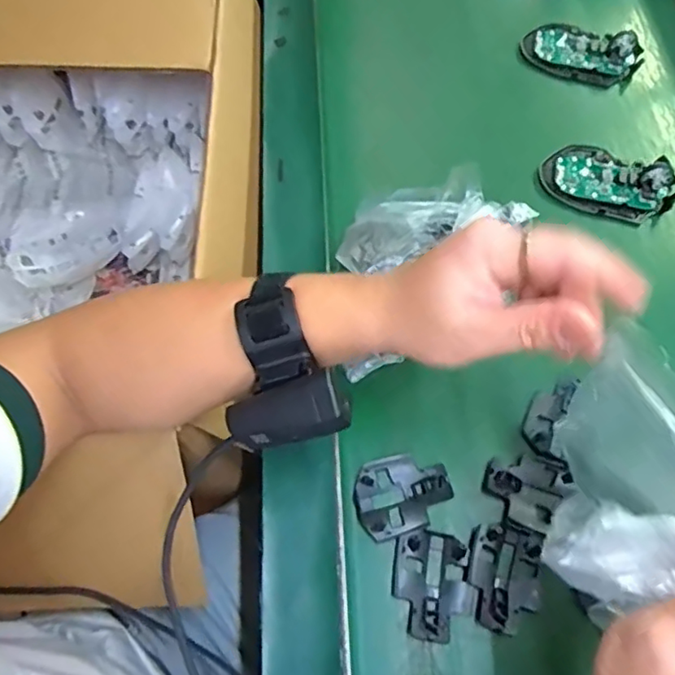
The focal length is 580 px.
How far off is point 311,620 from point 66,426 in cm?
20.0

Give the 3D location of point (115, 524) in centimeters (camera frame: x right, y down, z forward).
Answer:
(-16.6, 14.0, 43.3)

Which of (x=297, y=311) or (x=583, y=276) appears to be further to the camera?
(x=297, y=311)

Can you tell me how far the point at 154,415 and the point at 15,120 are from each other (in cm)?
41.0

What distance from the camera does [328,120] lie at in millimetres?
543

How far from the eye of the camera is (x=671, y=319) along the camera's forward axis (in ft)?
1.650

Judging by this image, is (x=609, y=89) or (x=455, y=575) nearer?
(x=455, y=575)

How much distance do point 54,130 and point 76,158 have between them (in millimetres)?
33

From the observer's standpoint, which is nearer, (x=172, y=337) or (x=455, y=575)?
(x=172, y=337)

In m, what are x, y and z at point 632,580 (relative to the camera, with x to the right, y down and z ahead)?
(0.128, 0.105, 0.250)

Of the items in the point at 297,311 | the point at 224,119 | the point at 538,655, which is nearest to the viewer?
the point at 297,311

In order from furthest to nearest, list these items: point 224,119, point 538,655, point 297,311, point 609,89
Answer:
point 609,89 > point 224,119 > point 538,655 > point 297,311

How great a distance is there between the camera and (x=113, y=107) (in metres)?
0.556

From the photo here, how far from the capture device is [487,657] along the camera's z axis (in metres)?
0.376

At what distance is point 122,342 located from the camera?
13.19 inches

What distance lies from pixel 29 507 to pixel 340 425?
0.800 feet

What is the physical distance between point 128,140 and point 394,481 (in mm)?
431

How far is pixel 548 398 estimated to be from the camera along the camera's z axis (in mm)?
429

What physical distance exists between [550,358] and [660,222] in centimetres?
19.4

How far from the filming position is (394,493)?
1.341 ft

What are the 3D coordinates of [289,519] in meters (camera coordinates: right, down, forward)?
(-0.033, 0.126, 0.402)

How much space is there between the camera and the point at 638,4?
62.4 cm

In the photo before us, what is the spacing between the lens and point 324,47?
1.870 ft
